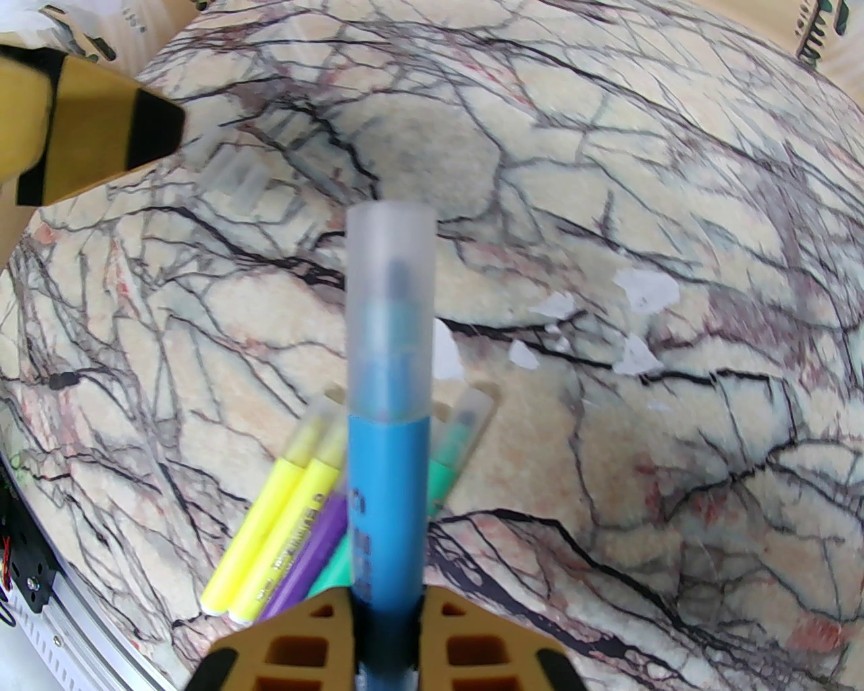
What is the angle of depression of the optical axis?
~70°
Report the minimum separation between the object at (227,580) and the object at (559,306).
~4 in
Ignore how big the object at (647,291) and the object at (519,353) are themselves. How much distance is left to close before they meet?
~2 in
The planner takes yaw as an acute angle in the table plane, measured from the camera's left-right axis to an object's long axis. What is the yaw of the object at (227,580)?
~61°
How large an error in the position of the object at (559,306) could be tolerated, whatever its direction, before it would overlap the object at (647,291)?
~1 in
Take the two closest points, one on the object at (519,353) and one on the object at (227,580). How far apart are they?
~3 in
